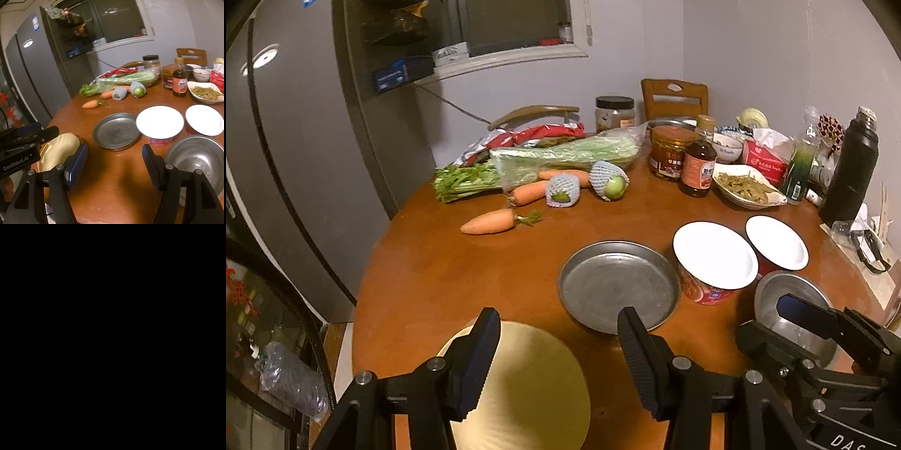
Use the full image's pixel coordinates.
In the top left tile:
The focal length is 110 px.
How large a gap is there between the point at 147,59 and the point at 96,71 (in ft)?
3.549

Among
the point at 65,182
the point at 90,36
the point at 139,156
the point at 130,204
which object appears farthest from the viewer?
the point at 90,36

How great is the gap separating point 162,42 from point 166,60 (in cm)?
25.7

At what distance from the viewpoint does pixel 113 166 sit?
21.6 cm

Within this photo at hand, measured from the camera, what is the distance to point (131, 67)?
128.8 cm

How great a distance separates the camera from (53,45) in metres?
0.728

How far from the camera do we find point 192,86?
0.351m

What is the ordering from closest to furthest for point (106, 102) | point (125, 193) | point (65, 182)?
point (65, 182)
point (125, 193)
point (106, 102)

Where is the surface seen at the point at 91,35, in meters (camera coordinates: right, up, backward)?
(-0.301, 1.082, -1.199)

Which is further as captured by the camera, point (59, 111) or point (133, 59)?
point (133, 59)

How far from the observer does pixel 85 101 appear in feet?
1.797

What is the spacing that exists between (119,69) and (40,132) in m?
0.490

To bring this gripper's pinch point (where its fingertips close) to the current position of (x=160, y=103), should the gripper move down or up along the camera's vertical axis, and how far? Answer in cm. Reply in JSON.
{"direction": "up", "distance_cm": 7.6}

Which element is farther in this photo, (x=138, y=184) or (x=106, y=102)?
(x=106, y=102)

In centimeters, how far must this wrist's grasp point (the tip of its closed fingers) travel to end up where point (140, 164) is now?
11.5

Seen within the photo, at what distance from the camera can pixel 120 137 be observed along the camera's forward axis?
0.280 m

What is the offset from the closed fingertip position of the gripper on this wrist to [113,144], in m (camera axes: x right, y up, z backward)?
(-0.002, -0.040, -0.140)

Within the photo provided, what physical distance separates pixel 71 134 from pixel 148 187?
0.792 feet

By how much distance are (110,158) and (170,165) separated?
0.186 meters

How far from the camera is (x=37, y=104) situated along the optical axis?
3.810 feet

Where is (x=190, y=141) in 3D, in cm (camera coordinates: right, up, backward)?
(15.5, -5.7, -16.1)

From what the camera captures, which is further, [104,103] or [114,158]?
[104,103]

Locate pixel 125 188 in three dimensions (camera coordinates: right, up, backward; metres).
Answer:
(0.026, -0.147, -0.167)

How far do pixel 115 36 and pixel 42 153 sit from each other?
1.477 meters

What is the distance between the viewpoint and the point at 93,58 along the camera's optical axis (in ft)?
4.408

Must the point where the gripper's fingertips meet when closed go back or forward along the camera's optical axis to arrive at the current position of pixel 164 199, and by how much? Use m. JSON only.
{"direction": "back", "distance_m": 0.087}

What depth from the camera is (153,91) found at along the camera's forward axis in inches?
17.32
